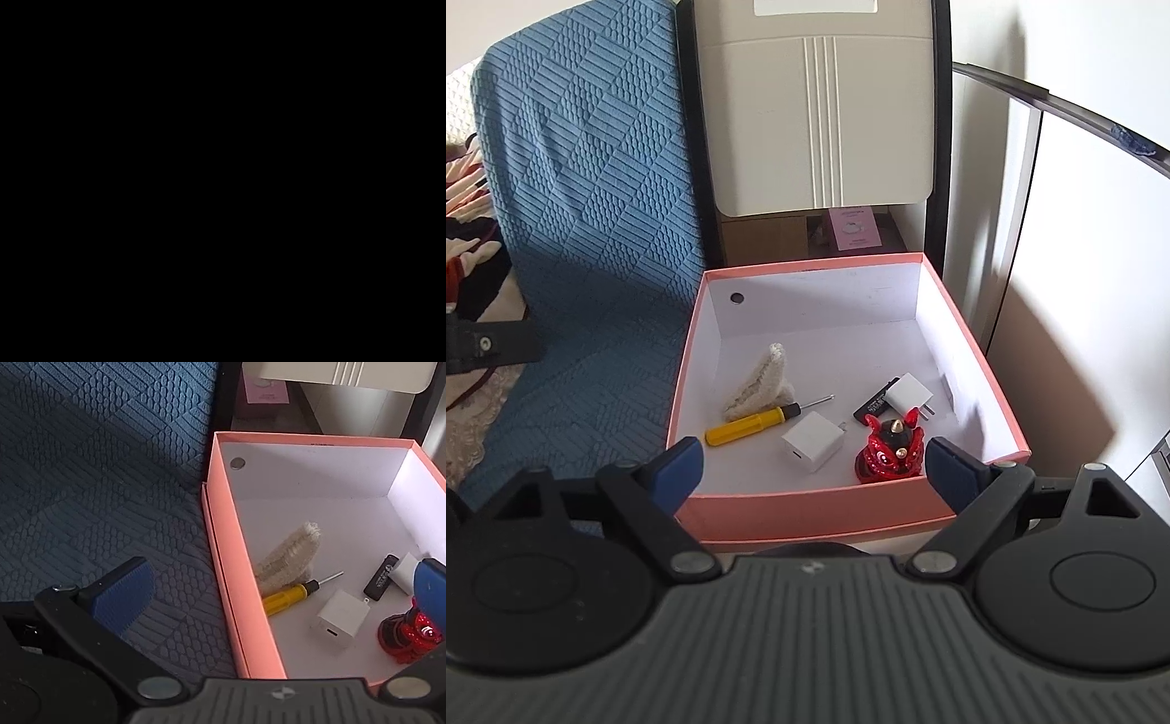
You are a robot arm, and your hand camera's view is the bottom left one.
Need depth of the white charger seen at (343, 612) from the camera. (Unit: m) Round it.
0.47
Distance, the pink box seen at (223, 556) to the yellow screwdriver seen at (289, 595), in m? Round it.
0.09
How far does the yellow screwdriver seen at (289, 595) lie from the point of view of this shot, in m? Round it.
0.48
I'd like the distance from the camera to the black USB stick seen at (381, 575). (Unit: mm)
522
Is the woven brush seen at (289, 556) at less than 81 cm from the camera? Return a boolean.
True
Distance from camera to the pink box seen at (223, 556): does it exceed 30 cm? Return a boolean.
True
